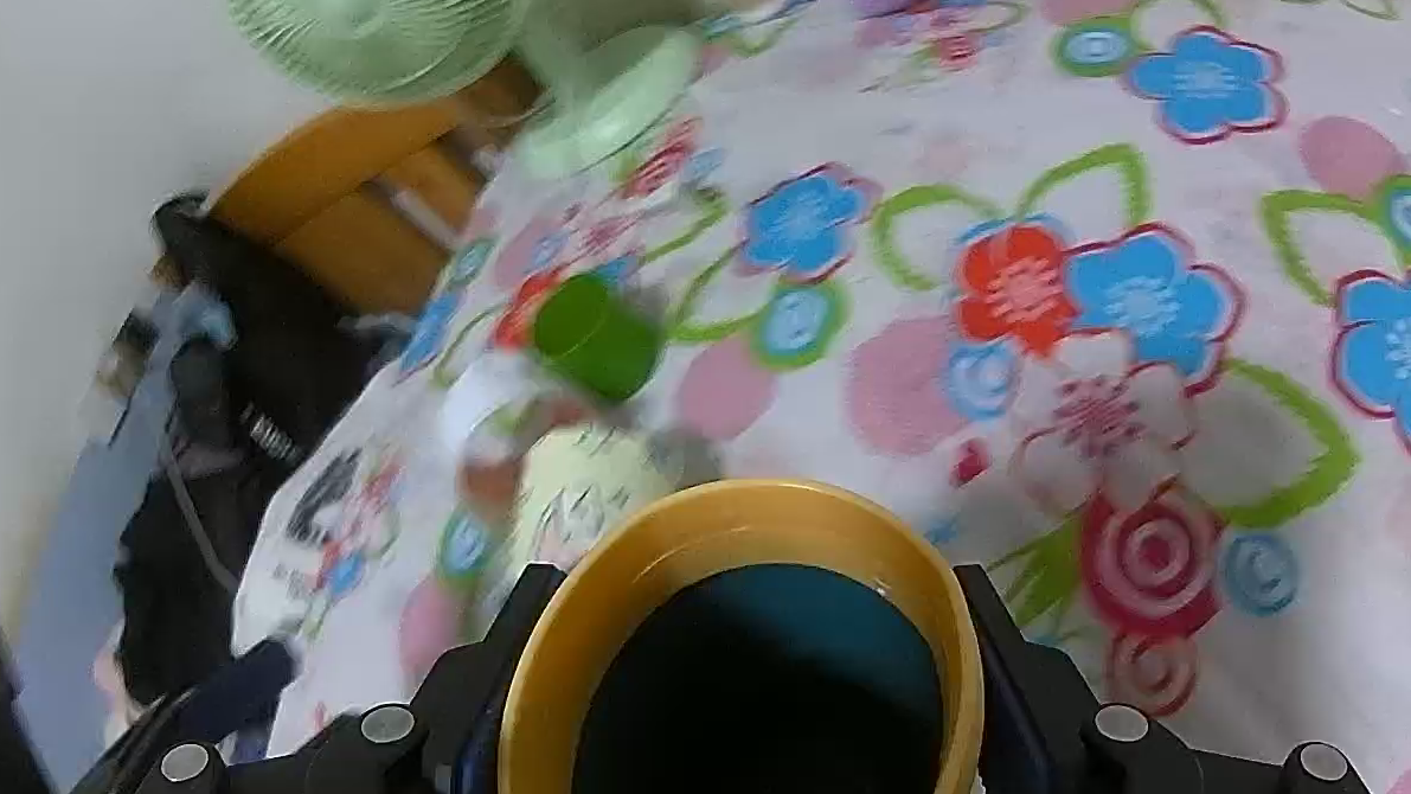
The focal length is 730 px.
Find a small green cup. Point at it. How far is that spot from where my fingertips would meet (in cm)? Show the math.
Where the fingertips would meet: at (759, 594), depth ≈ 12.9 cm
Small green cup: at (591, 334), depth ≈ 32.3 cm
Forward = object depth - fingertip depth = 32.3 - 12.9 = 19.4 cm
Right of the fingertips ≈ -7.4 cm
Down from the fingertips ≈ -6.3 cm
Total distance = √(forward² + right² + down²) = √(19.4² + (-7.4)² + (-6.3)²) = 21.7 cm
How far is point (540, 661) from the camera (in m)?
0.089
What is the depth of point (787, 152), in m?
0.397
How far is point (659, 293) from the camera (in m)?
0.384
